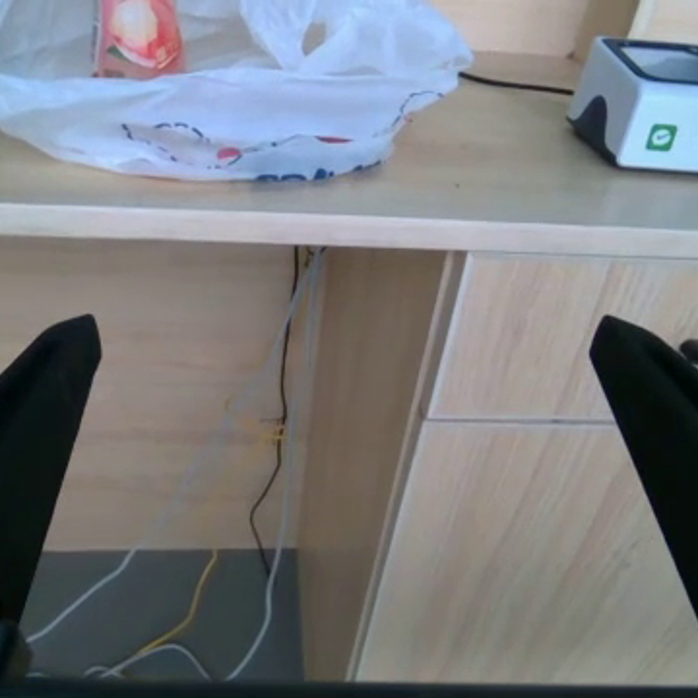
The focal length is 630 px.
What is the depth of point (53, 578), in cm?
119.1
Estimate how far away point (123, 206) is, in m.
0.35
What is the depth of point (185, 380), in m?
1.01
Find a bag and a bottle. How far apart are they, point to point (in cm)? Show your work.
Bag: pixel (307, 84), depth ≈ 38.1 cm
Bottle: pixel (138, 41), depth ≈ 42.7 cm
Gap in the image plane ≈ 12.5 cm
Depth gap = 42.7 − 38.1 = 4.6 cm
Straight-line distance = √(gap in the image plane² + depth gap²) = √(12.5² + 4.6²) = 13.3 cm
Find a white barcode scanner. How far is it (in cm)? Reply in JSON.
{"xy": [673, 113], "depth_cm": 42.6}
